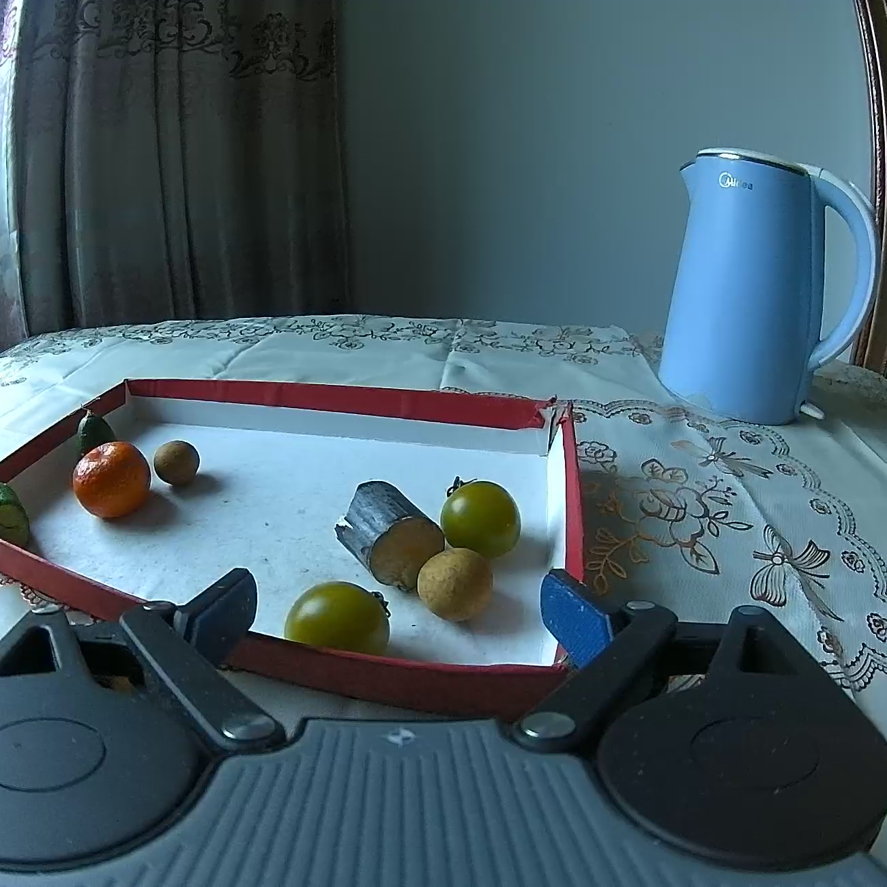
### If this image were projected onto a thin translucent screen, which side of the light blue kettle would the small brown fruit seen at (455, 580) seem to be on, left or right, to someone standing beside the projector?
Options: left | right
left

### If the photo were cut along a vertical line running between the light blue kettle and the orange seen at (114, 472), which piece would hold the orange seen at (114, 472), the left or right one?
Options: left | right
left

### If the arm must stay on the far side of the orange seen at (114, 472) from the small brown fruit seen at (455, 580), which side of the orange seen at (114, 472) should it be on, left or right?
Options: right | left
left

### Suppose a lens blur is added that grows stronger with distance from the camera. Which of the small brown fruit seen at (455, 580) or the light blue kettle would be less blurred?
Options: the light blue kettle | the small brown fruit
the small brown fruit

